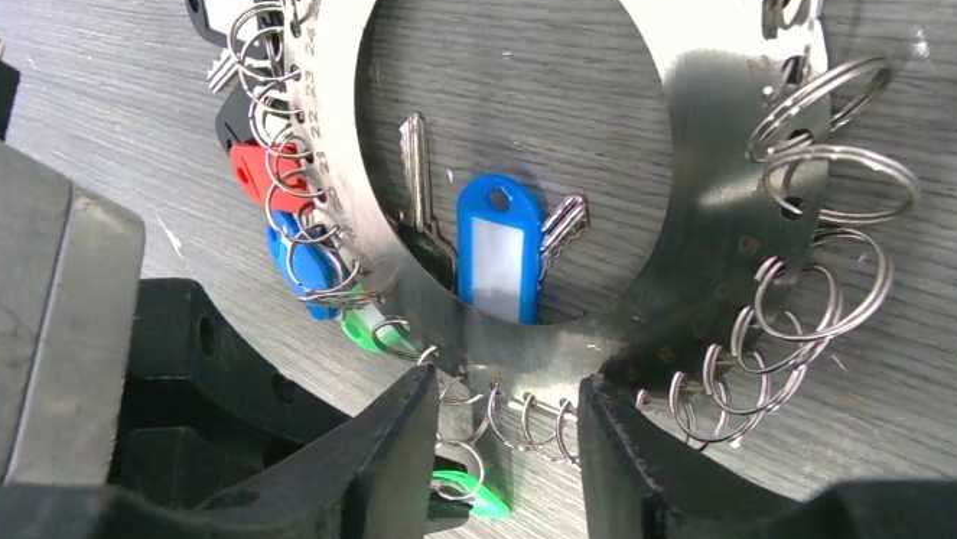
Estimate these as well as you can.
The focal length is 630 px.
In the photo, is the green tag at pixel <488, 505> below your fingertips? yes
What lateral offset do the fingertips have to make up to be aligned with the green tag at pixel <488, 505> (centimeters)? 0.7 centimeters to the left
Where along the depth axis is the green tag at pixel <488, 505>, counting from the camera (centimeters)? ~20.4 centimeters
